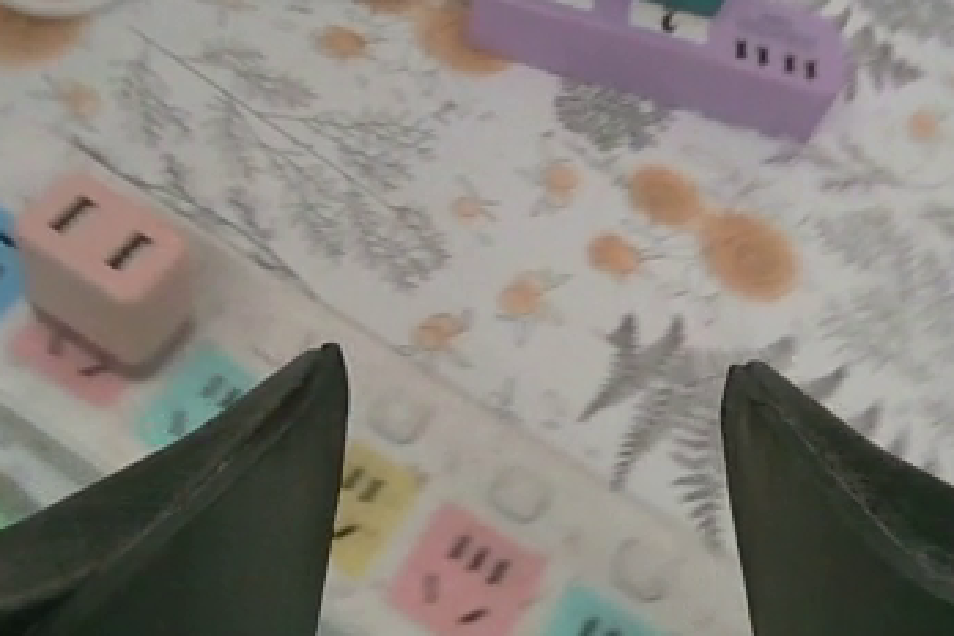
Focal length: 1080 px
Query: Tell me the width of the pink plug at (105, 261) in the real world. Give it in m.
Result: about 0.050 m
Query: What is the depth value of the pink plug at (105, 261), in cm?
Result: about 27.0 cm
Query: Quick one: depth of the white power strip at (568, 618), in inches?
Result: about 11.6 in
